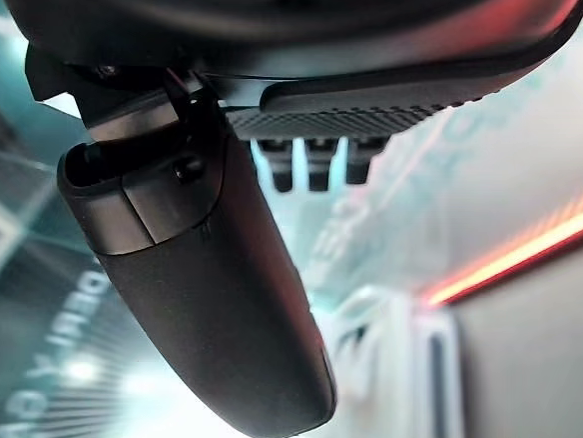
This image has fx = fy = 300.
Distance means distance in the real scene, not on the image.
Between point column 578, row 9 and point column 387, row 79, how far is it?
0.03 m
Find the distance between point column 578, row 9 and the camera.
(A) 0.09 m (B) 0.05 m (C) 0.03 m
(B)
Report the depth value at point column 242, row 348.
(A) 0.07 m (B) 0.10 m (C) 0.05 m (D) 0.03 m
(A)
Tell me how far into the scene point column 296, row 104 sits, measured from the camera.
(A) 0.03 m (B) 0.06 m
(B)
Is point column 235, row 237 at less than 0.13 m from the camera?
(A) No (B) Yes
(B)
Find out if point column 290, row 308 is farther than 0.13 m from the camera
(A) Yes (B) No
(B)
In this picture, how far from the camera is point column 253, row 319?
(A) 0.07 m (B) 0.12 m (C) 0.20 m
(A)
Give me the range from the camera to point column 387, row 79.
(A) 0.06 m (B) 0.10 m
(A)
